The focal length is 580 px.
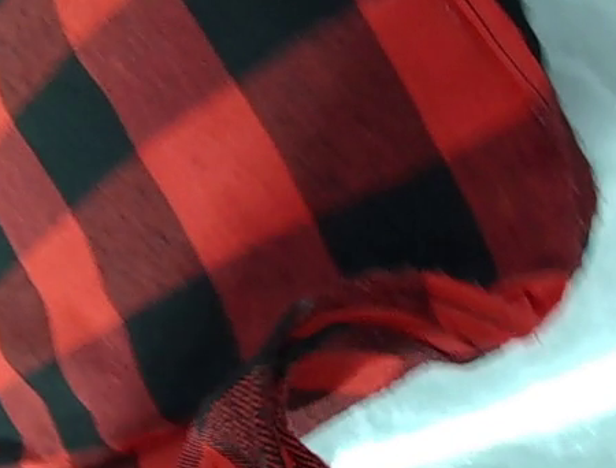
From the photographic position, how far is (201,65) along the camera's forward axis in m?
0.144

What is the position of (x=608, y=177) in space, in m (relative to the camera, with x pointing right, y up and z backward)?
(0.069, 0.013, -0.120)

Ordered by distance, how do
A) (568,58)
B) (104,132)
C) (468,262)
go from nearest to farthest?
(568,58)
(468,262)
(104,132)

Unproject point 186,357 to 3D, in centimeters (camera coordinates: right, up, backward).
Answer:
(-3.8, -3.9, -17.7)

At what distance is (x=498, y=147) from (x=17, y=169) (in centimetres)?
15.6

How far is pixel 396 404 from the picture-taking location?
0.160 meters

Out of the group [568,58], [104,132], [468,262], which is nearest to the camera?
[568,58]

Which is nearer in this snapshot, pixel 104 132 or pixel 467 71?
pixel 467 71

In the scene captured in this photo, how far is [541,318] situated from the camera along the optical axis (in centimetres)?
13.6

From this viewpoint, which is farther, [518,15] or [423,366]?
[423,366]

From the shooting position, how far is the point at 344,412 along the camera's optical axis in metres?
0.166

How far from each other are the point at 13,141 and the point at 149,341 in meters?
0.084

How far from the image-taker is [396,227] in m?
0.140

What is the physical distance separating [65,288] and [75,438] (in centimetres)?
7.2

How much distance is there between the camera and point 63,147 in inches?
6.73

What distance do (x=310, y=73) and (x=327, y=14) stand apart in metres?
0.015

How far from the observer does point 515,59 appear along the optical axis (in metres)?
0.117

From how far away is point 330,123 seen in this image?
0.451ft

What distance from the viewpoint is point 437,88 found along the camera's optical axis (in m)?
0.126

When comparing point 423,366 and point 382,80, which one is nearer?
point 382,80

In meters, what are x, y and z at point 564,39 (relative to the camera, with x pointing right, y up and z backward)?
(0.057, 0.044, -0.115)

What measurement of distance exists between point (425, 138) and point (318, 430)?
9.5cm

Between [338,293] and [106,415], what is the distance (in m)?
0.115
